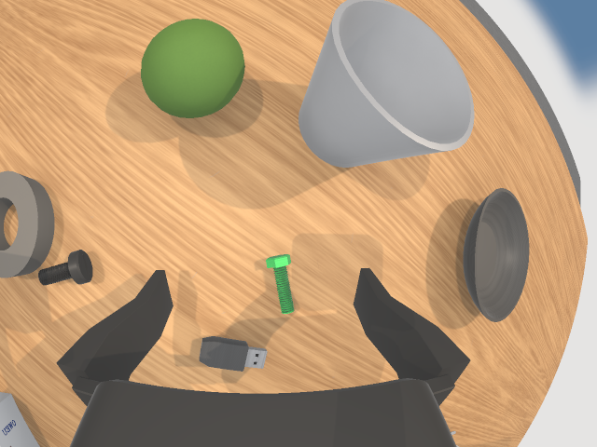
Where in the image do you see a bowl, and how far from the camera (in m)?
(496,255), 0.227 m

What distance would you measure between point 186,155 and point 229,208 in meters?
0.04

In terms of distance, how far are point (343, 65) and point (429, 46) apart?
7.8cm

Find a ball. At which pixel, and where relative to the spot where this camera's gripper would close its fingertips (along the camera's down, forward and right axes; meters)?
[192, 68], offset (-0.101, -0.029, -0.028)

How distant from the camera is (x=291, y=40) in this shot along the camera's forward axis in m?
0.17

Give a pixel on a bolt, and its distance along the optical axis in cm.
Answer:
(282, 280), 14.8 cm

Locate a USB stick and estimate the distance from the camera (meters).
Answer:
(230,354), 0.135 meters

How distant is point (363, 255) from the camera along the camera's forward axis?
17.6 cm

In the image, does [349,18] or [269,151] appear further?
[269,151]

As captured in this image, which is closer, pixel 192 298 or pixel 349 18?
pixel 349 18

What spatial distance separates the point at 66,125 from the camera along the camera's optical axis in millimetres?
117

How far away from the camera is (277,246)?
0.515 ft

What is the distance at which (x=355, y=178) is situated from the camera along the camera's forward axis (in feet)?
0.58

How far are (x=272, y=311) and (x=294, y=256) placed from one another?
0.117 ft

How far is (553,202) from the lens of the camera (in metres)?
0.32

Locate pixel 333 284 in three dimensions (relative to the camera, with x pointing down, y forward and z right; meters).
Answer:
(0.039, 0.167, 0.023)

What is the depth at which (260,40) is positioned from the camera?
0.16 m

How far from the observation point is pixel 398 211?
18.8 centimetres

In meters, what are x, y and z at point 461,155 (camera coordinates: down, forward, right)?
(-0.064, 0.220, 0.158)

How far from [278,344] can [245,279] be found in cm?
4.6

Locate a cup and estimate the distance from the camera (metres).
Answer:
(395, 81), 0.148 metres

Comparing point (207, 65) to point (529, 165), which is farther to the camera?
point (529, 165)
